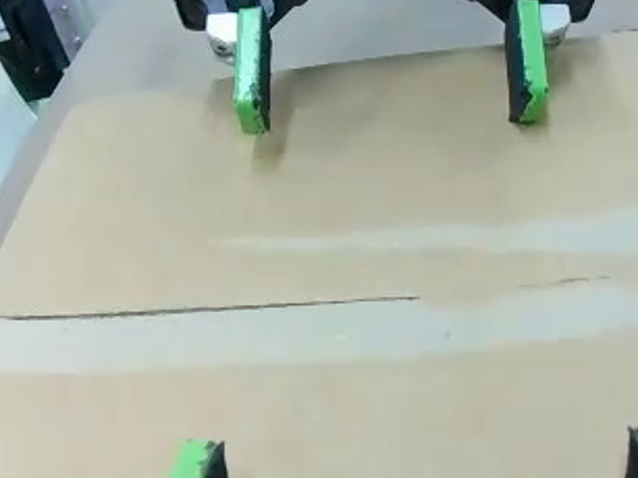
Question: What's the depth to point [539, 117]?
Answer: 23.2 cm

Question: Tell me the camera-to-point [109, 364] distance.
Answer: 20.1 cm

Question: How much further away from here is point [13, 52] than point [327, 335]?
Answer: 195.9 cm

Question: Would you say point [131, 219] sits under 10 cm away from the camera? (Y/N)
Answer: N

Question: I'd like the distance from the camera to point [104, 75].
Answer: 60.5 cm

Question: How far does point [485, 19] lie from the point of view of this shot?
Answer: 47.7 cm

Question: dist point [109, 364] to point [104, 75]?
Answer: 45.4 cm

